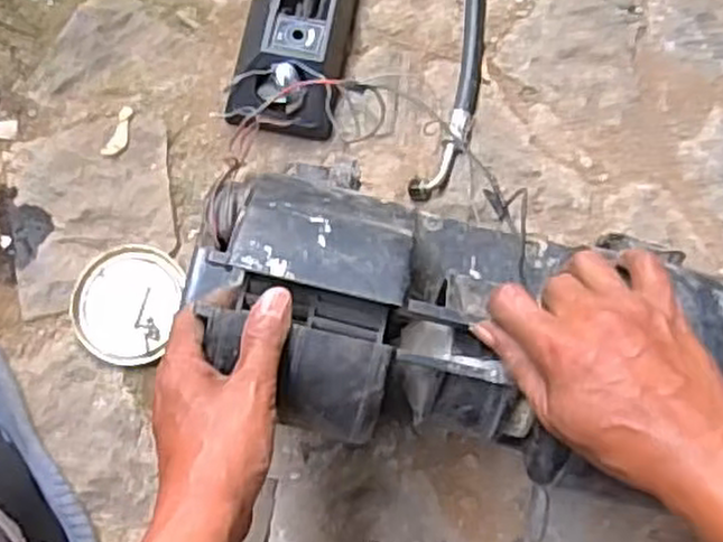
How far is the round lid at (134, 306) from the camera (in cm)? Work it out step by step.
Endpoints: (127, 244), (127, 368)
Real size ≈ 11.0 cm
Size in pixels = 368 − 244 = 124 px
Focal length ≈ 840 px
Distance from the camera = focal length × real size / size in pixels = 840 × 11.0 / 124 = 74.5 cm
